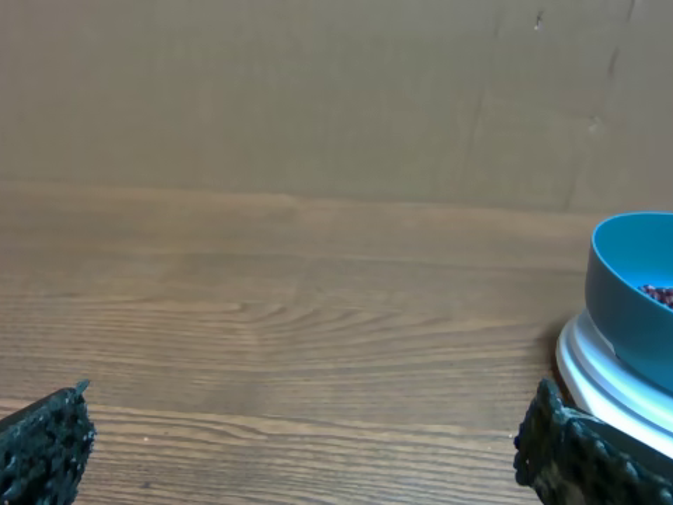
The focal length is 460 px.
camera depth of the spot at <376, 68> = 549mm
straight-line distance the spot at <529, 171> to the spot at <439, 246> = 194mm
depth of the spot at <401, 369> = 345mm
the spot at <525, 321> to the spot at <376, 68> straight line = 337mm
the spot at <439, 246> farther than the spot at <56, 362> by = 195mm
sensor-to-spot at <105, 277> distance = 421mm
